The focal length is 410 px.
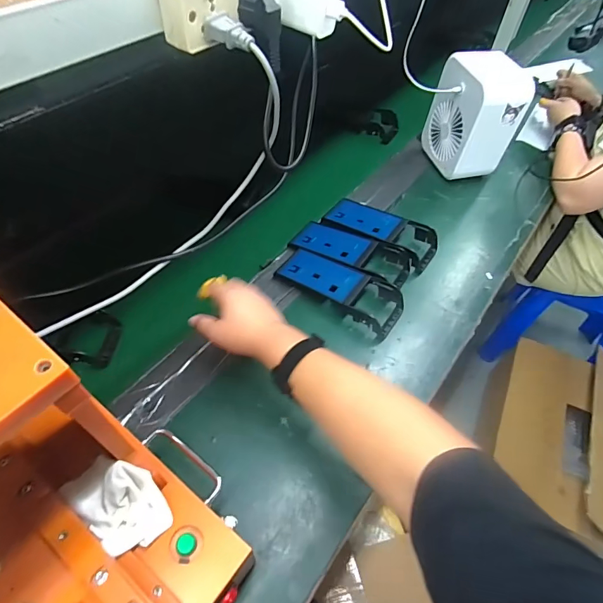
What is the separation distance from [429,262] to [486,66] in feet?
1.32

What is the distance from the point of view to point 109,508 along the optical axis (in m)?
0.35

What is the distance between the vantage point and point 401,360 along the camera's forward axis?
0.62 meters

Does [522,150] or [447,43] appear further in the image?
[447,43]

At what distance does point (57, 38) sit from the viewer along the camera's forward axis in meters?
0.28

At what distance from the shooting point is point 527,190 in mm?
921

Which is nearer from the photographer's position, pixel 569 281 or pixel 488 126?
pixel 488 126

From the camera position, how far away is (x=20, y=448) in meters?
0.38

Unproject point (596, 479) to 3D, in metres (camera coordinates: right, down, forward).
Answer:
(0.780, 0.472, 1.074)

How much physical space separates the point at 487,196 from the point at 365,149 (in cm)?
31.8

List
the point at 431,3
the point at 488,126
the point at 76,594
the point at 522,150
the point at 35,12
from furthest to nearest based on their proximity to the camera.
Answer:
the point at 431,3
the point at 522,150
the point at 488,126
the point at 76,594
the point at 35,12

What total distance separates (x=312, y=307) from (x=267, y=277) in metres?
0.09

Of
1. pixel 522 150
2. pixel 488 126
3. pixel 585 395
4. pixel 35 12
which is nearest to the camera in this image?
pixel 35 12

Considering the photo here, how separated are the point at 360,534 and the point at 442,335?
1.722 feet

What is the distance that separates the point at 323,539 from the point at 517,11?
1.41 m

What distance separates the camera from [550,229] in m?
1.08

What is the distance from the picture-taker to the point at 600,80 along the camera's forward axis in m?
1.32

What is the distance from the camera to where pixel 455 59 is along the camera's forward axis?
0.82 meters

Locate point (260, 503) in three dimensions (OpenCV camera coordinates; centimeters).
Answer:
(-5.1, 24.6, 49.5)

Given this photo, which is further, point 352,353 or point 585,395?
point 585,395

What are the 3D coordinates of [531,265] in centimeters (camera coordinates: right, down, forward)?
(64.9, -10.3, 114.7)

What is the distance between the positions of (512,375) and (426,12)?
1.37m

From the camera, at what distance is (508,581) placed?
0.764 feet
